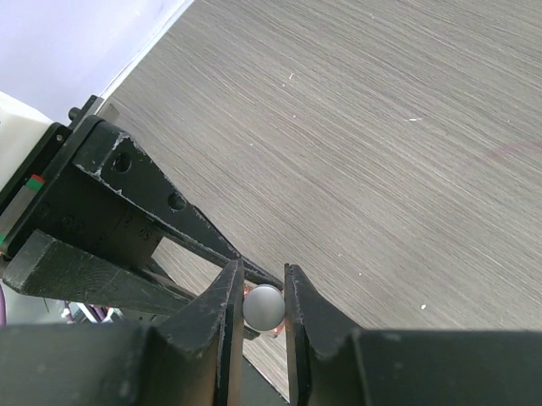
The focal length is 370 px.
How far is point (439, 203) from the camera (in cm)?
45.2
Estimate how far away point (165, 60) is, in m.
0.616
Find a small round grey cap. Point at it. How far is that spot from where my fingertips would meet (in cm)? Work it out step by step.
Where the fingertips would meet: at (266, 272), depth: about 14.9 cm
Small round grey cap: at (264, 301), depth: about 12.0 cm
Ahead = object depth - fingertip depth = 12.0 - 14.9 = -2.9 cm
Right of the fingertips: about 0.0 cm
Down from the fingertips: about 0.6 cm
Total distance = sqrt(ahead^2 + right^2 + down^2) = sqrt((-2.9)^2 + 0.0^2 + 0.6^2) = 3.0 cm
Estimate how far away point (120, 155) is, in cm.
14.2
